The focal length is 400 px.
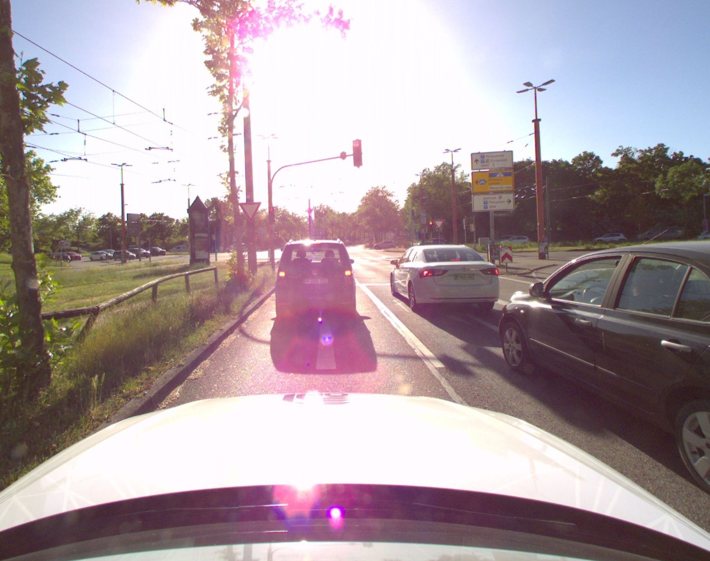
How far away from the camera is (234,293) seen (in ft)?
31.2

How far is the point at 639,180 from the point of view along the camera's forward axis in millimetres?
66023

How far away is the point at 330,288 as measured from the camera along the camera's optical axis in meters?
8.10

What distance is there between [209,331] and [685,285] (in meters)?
5.63

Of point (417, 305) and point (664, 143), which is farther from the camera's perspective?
point (664, 143)

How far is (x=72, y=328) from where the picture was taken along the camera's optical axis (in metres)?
3.59

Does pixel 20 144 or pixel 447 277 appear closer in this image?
pixel 20 144

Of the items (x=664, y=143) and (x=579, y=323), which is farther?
(x=664, y=143)

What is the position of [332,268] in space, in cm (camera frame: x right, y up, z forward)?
(-51, 25, 808)

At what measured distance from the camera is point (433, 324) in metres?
7.90

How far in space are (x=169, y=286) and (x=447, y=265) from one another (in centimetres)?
1033

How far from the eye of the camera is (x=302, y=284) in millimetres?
8039

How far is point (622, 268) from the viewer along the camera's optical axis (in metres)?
3.54

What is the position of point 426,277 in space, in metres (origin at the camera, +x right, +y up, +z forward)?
(1.43, 0.08, 8.59)

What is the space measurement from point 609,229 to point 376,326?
69.5 metres

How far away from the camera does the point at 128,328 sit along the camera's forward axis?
543 centimetres

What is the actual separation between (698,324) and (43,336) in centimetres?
515

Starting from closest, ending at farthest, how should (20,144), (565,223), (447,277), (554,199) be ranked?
(20,144), (447,277), (554,199), (565,223)

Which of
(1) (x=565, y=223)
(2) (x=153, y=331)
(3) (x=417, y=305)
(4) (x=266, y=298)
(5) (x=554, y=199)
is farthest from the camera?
(1) (x=565, y=223)

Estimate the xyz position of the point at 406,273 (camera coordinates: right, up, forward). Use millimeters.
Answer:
(1161, 186, 9742)

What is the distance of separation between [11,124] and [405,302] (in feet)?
28.6

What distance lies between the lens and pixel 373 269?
924 inches

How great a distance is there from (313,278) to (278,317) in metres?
1.13
